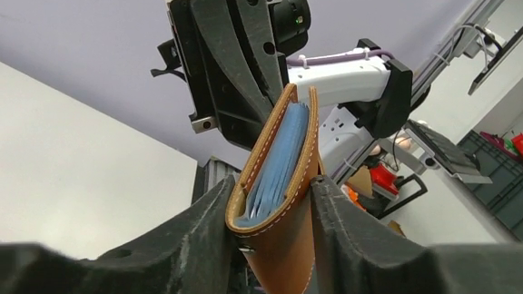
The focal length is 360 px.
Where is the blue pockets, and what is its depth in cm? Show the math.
Location: (277, 156)
Edges: (264, 161), (293, 174)
Span in pixels = sqrt((293 - 264)**2 + (174 - 161)**2) = 32 px
Physical span ~ 1.3 cm
Distance = focal length * physical span / span in pixels = 360 * 1.3 / 32 = 14.6 cm
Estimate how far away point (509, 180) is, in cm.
234.2
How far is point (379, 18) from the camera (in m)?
0.766
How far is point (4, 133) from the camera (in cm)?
53.9
